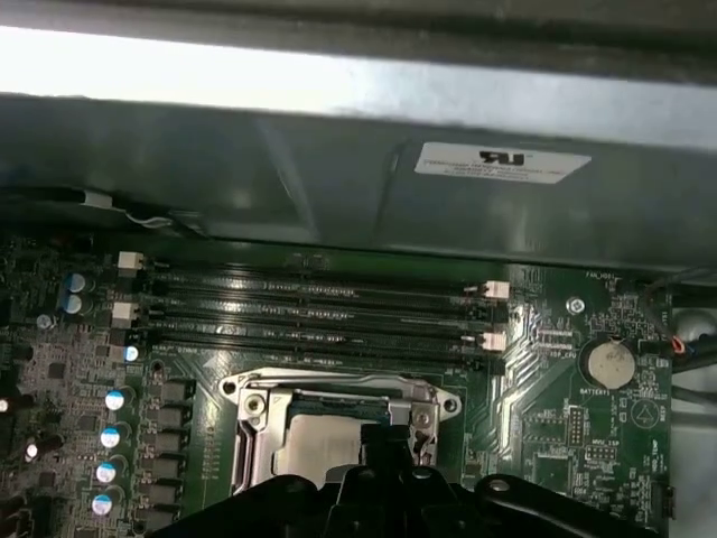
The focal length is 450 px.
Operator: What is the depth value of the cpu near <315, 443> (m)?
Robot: 0.179 m
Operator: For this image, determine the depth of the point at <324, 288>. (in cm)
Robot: 19.1 cm
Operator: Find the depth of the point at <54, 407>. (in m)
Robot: 0.187 m
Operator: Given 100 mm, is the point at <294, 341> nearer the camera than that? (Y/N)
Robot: N
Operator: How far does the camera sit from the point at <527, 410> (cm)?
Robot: 18.9 cm
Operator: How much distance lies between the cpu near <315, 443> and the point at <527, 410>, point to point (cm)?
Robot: 9.1 cm
